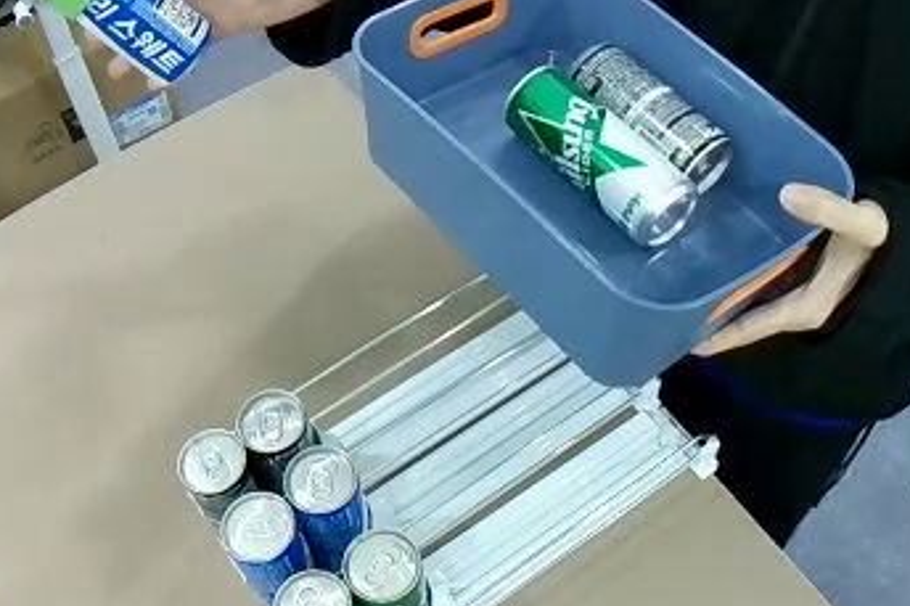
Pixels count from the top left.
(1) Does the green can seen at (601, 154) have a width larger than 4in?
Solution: No
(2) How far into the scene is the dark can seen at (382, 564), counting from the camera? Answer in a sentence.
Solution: The estimated depth of the dark can seen at (382, 564) from the camera is 24.4in.
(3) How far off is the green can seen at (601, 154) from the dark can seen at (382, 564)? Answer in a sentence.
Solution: A straight line from the dark can seen at (382, 564) to the green can seen at (601, 154) would be 11.7in long.
